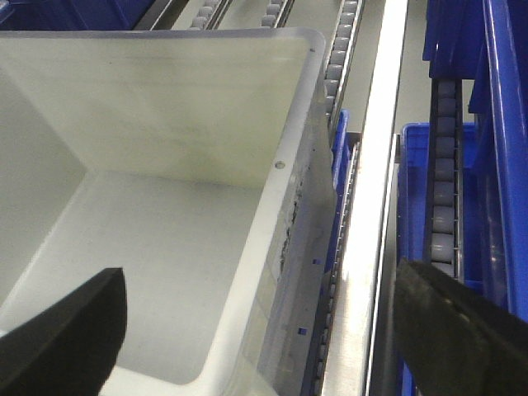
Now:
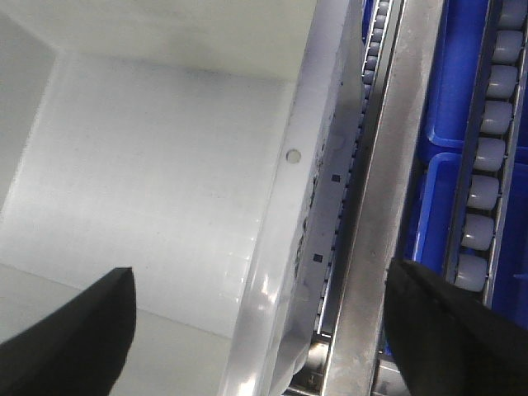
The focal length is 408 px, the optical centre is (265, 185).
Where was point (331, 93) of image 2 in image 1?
[305, 136]
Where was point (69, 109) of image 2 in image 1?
[89, 212]
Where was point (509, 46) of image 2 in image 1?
[446, 167]
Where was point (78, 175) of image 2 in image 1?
[87, 265]
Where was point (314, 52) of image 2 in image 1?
[293, 111]
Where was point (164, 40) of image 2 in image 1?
[180, 155]
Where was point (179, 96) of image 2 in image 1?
[186, 201]
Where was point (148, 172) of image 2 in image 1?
[151, 260]
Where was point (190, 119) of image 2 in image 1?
[193, 217]
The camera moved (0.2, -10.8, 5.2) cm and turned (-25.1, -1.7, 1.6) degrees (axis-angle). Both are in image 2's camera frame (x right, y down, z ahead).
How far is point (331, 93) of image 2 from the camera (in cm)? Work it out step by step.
Same point in image 1: (305, 136)
Lens distortion: small
Without the rotation = (305, 136) rotated by (25.1, 1.7, -1.6) degrees = (321, -72)
Parallax in y = -72 - 93 = -165 px
Pixels from centre = -72 - 185 = -257 px
Depth = (focal length × move down - pixels from centre × move ahead) / parallax = (408 × (-10.8) - (-257) × 5.2) / (-165) = (-4406.4 - (-1336.4)) / (-165) = -3070 / (-165) = 18.6 cm
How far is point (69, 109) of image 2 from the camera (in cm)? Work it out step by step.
Same point in image 1: (89, 212)
Lens distortion: small
Without the rotation = (89, 212) rotated by (25.1, 1.7, -1.6) degrees = (90, 32)
Parallax in y = 32 - 109 = -77 px
Pixels from centre = 32 - 185 = -153 px
Depth = (focal length × move down - pixels from centre × move ahead) / parallax = (408 × (-10.8) - (-153) × 5.2) / (-77) = (-4406.4 - (-795.6)) / (-77) = -3610.8 / (-77) = 46.9 cm
